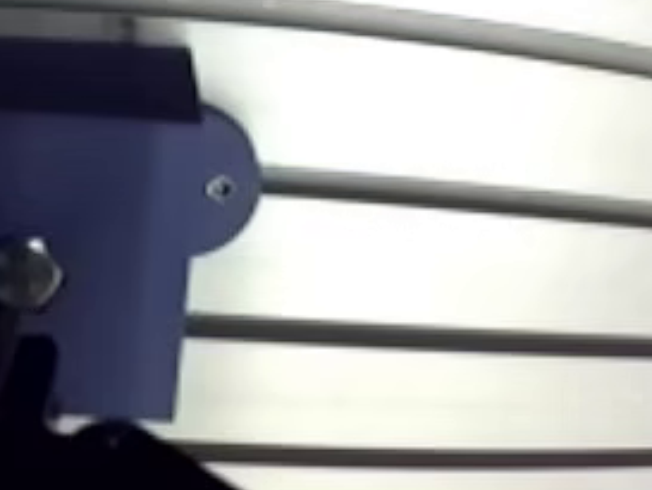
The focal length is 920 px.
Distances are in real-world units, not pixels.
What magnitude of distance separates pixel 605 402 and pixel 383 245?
11.3cm

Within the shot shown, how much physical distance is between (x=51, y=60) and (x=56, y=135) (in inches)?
1.76

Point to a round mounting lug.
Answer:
(220, 187)

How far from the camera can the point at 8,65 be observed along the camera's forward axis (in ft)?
0.683

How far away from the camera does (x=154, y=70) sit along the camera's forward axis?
219 millimetres

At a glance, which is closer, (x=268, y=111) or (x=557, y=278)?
(x=268, y=111)

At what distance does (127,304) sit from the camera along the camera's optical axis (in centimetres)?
19.9

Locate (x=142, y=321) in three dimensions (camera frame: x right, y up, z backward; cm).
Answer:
(-4.1, -1.7, -20.1)

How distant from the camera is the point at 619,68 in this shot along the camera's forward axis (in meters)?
0.274

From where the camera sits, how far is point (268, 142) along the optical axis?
0.855ft

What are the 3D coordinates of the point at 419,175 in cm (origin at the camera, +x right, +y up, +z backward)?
(2.8, 2.0, -27.2)

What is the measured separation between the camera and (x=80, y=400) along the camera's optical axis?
20.6cm

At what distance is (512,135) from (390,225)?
0.152 feet

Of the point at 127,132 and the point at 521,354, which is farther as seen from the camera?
the point at 521,354

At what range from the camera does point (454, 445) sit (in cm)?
32.0

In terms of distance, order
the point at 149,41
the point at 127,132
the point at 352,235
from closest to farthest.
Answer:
the point at 127,132, the point at 149,41, the point at 352,235

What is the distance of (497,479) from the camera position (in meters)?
0.332

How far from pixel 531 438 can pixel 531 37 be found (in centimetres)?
14.4
